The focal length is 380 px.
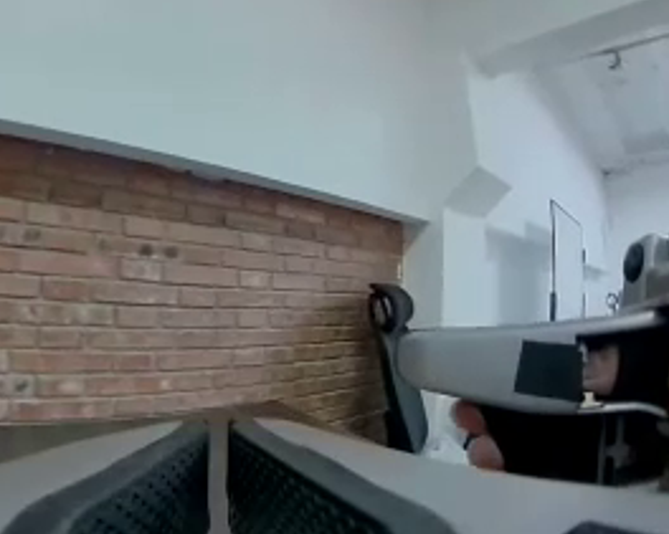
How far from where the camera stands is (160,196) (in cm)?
92.4

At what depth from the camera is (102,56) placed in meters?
0.674

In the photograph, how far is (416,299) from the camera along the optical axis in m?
1.659

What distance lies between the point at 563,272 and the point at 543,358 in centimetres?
278.8

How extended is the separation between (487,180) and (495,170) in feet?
0.179

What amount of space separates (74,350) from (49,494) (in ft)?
2.976

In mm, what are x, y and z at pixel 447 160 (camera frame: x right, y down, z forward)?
(476, -427, 1589)

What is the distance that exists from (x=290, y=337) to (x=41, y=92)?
100.4 centimetres

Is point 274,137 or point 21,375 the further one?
point 274,137

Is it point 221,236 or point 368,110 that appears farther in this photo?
point 368,110

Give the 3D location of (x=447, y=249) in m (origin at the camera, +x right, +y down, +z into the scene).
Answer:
(0.463, -0.069, 1.619)

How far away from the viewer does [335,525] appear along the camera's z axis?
7.2cm

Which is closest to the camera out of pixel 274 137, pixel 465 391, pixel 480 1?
pixel 465 391

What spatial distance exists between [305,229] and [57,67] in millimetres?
904

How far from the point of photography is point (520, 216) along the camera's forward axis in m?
2.443

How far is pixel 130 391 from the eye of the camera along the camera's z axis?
85.8 centimetres

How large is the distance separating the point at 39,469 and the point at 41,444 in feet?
2.713

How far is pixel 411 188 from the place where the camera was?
153.7 centimetres

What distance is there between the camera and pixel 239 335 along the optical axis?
3.636ft

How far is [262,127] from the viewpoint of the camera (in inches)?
39.72

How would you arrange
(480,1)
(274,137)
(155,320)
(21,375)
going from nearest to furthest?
(21,375) < (155,320) < (274,137) < (480,1)

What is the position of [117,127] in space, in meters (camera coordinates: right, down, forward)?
(-0.464, -0.310, 0.710)

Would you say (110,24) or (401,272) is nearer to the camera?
(110,24)
